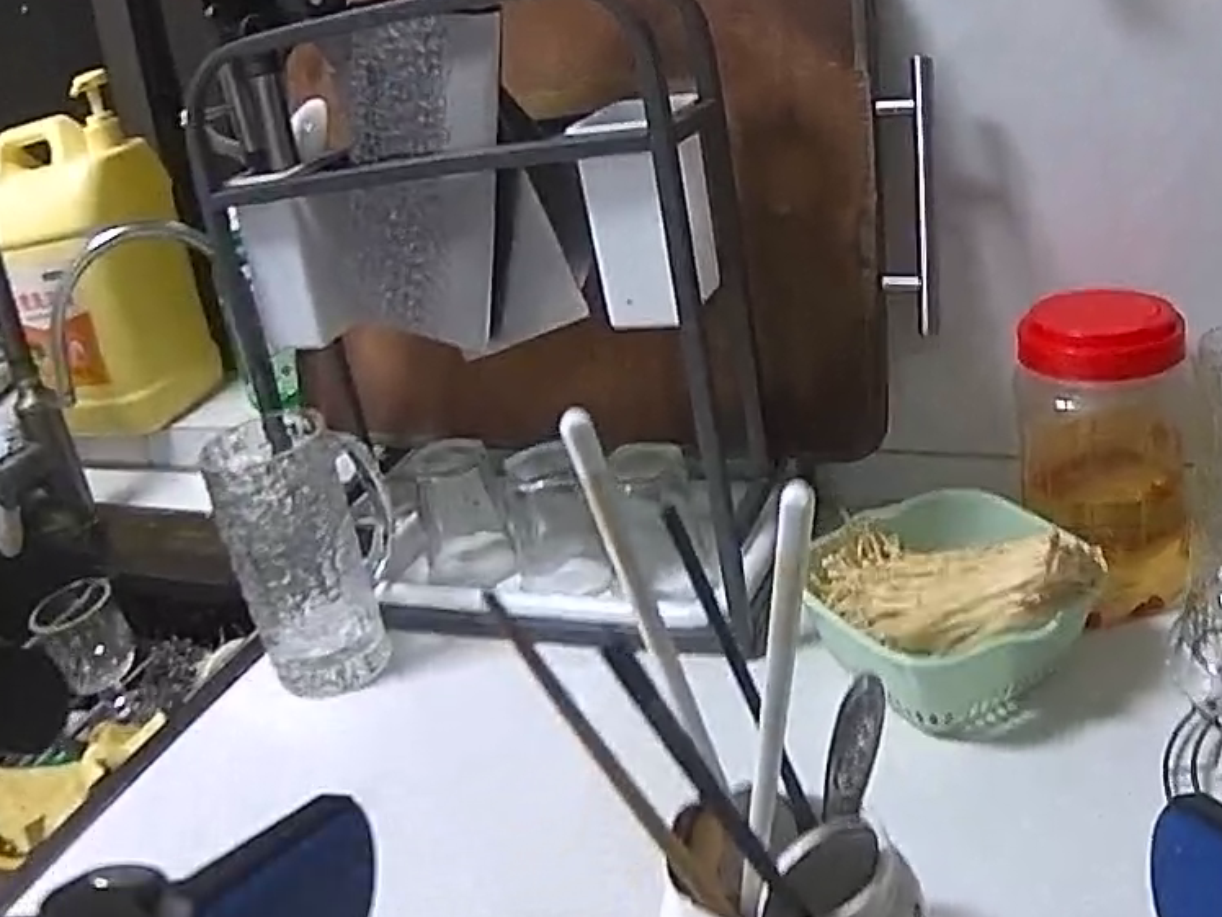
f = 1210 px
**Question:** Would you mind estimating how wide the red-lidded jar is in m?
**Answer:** 0.090 meters

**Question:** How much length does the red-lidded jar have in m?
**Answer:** 0.184 meters

